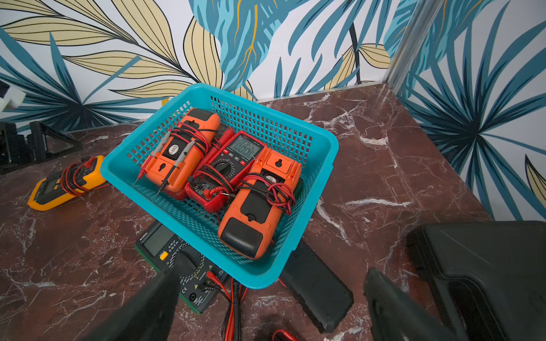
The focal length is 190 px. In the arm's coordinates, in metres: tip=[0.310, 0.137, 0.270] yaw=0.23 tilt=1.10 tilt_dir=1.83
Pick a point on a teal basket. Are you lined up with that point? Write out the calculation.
Teal basket: at (328, 171)
Where the gripper would land if lowered vertically: (279, 306)
Offset right in the image ≈ 0.083 m
Offset up in the image ≈ 0.161 m
Image right, in the arm's axes = (cos(yaw), sin(yaw)) = (cos(0.23), sin(0.23)) = (0.974, 0.228)
Image up, in the arm's axes = (-sin(yaw), cos(yaw)) = (-0.228, 0.974)
Move = offset right × image right + offset up × image up = 0.083 × (0.974, 0.228) + 0.161 × (-0.228, 0.974) = (0.044, 0.176) m
Target = tip + move = (0.310, 0.137) + (0.044, 0.176) = (0.354, 0.313) m
Length of the move = √(0.044² + 0.176²) = 0.181 m
Lined up (within 0.02 m)? 0.181 ≥ 0.02, so no
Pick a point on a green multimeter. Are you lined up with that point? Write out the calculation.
Green multimeter: at (177, 254)
Where the gripper would land if lowered vertically: (279, 306)
Offset right in the image ≈ -0.170 m
Offset up in the image ≈ 0.067 m
Image right, in the arm's axes = (cos(yaw), sin(yaw)) = (cos(0.23), sin(0.23)) = (0.974, 0.228)
Image up, in the arm's axes = (-sin(yaw), cos(yaw)) = (-0.228, 0.974)
Move = offset right × image right + offset up × image up = -0.170 × (0.974, 0.228) + 0.067 × (-0.228, 0.974) = (-0.181, 0.026) m
Target = tip + move = (0.310, 0.137) + (-0.181, 0.026) = (0.129, 0.163) m
Length of the move = √((-0.181)² + 0.026²) = 0.183 m
Lined up (within 0.02 m)? 0.183 ≥ 0.02, so no
